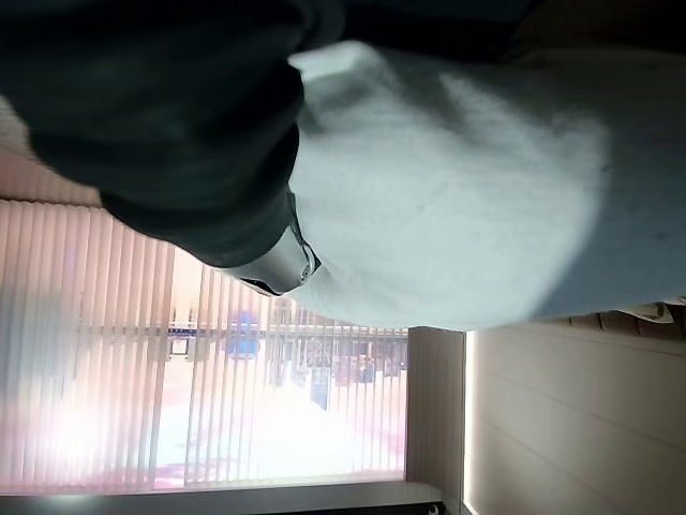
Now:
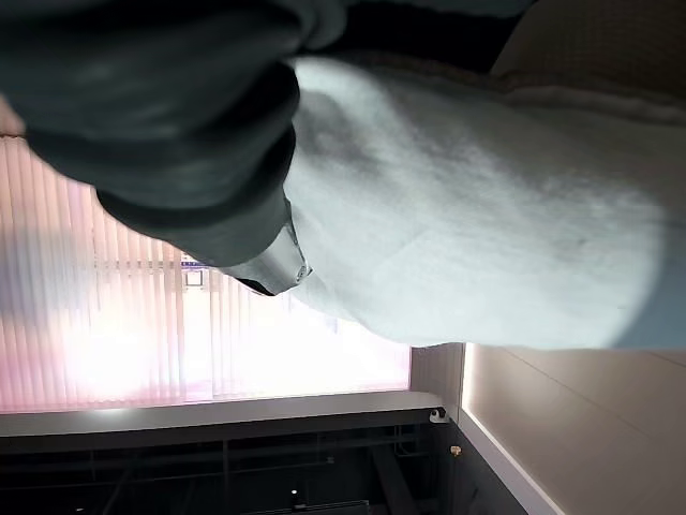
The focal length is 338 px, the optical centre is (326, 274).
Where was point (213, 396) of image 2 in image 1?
[185, 484]
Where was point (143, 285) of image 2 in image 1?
[124, 353]
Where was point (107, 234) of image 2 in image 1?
[97, 298]
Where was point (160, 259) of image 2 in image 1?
[146, 325]
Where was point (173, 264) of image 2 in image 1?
[159, 331]
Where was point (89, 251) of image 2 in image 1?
[75, 315]
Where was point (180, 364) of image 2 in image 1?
[153, 443]
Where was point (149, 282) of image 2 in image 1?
[132, 350]
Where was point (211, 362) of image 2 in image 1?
[187, 442]
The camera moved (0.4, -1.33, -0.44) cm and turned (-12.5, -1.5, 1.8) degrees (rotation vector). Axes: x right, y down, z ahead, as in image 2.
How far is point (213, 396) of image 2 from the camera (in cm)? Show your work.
Match in image 1: (185, 484)
Lens distortion: small
Without the rotation = (185, 484) rotated by (12.5, 1.5, -1.8) degrees = (214, 395)
Shift in x = 214 - 213 = 1 px, too small to triangulate
Estimated depth ≈ 183.7 cm
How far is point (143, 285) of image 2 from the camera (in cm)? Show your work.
Match in image 1: (124, 353)
Lens distortion: small
Without the rotation = (124, 353) rotated by (12.5, 1.5, -1.8) degrees = (143, 283)
Shift in y = 283 - 285 = -2 px, too small to triangulate
Estimated depth ≈ 164.4 cm
